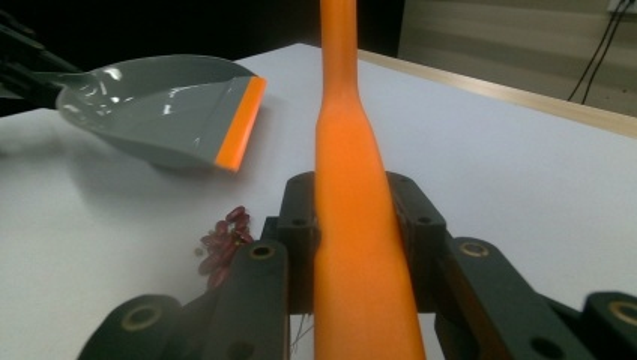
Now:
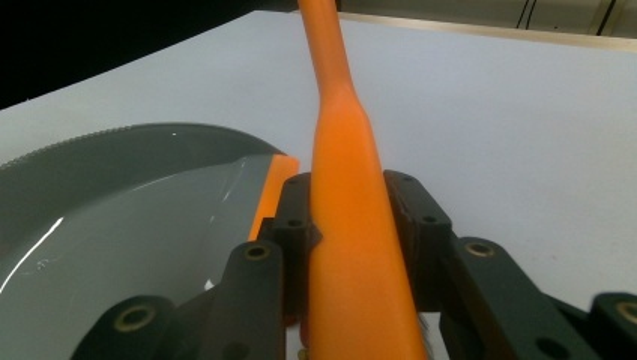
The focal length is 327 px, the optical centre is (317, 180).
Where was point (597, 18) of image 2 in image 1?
out of view
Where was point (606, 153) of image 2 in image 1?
[506, 207]
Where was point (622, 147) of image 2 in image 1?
[523, 205]
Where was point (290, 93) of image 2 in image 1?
[288, 117]
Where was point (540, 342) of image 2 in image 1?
on the gripper
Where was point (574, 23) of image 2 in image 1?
out of view
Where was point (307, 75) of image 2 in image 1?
[309, 105]
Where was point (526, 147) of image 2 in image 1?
[445, 191]
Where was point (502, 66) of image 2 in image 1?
[473, 122]
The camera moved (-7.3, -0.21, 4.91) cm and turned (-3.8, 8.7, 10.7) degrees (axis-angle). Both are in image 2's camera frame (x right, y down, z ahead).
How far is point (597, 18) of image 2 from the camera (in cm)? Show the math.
Match in image 1: out of view, so can't triangulate
Depth by eye: about 107.1 cm
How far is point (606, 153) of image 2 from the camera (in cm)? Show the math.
Match in image 1: (506, 207)
Lens distortion: small
With the camera's turn undone = (506, 207) rotated by (3.8, -8.7, -10.7) degrees = (445, 156)
Disparity in x = 445 - 606 = -161 px
Pixels from centre = 445 - 317 = 128 px
Depth = (focal length * move right - pixels from centre * move ahead) / disparity = (327 * (-7.3) - 128 * 4.91) / (-161) = (-2387.1 - 628.48) / (-161) = -3015.58 / (-161) = 18.7 cm
